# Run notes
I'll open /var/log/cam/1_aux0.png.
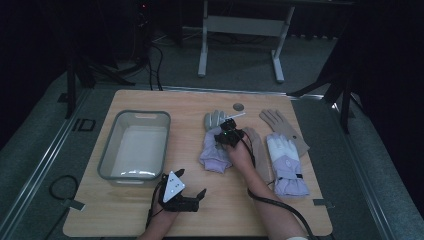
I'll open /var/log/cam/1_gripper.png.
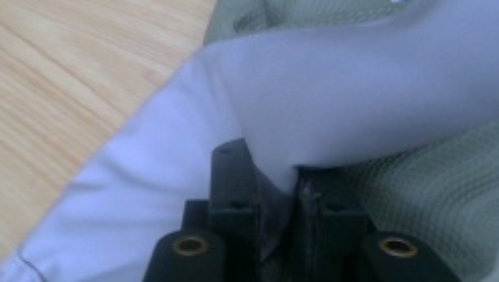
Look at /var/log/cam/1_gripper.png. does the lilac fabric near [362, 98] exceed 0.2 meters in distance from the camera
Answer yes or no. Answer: No.
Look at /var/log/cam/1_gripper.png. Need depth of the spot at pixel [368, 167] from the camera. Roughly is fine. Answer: 0.11 meters.
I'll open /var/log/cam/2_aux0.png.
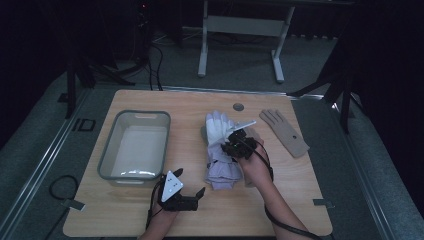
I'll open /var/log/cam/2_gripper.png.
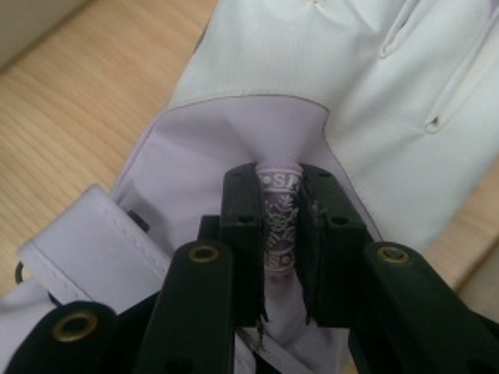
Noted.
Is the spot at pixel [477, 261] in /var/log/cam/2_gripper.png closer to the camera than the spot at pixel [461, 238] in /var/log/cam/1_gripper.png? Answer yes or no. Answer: No.
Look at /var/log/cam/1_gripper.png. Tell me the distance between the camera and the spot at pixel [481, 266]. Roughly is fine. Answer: 0.09 meters.
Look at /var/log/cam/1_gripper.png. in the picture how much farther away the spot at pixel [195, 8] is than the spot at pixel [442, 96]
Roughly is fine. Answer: 0.07 meters.
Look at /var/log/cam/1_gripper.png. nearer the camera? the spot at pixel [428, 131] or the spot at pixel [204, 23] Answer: The spot at pixel [428, 131].
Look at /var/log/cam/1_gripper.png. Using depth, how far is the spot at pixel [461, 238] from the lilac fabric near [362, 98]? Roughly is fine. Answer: 0.04 meters.
